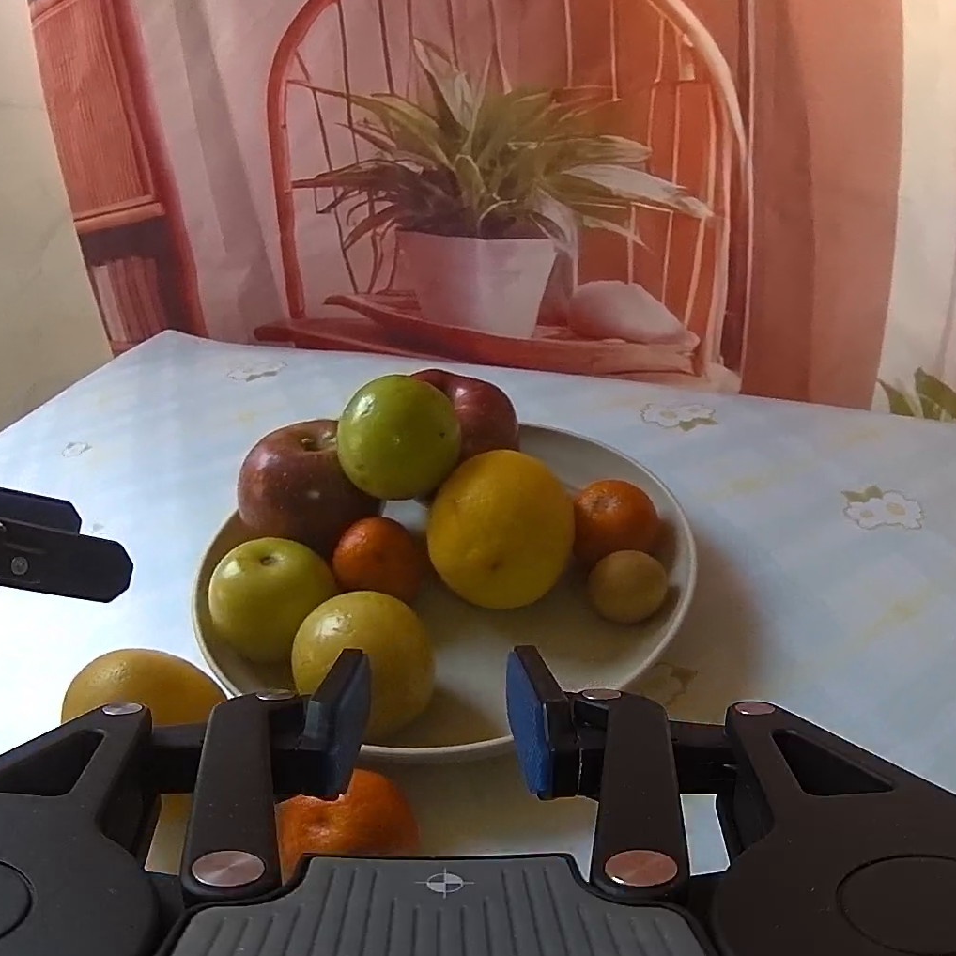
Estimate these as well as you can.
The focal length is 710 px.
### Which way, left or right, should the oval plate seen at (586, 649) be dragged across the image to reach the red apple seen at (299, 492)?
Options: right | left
left

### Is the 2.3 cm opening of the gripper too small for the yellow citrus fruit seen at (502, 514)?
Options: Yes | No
Yes

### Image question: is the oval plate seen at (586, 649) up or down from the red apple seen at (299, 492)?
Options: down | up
down

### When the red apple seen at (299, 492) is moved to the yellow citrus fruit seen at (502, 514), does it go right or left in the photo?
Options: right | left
right

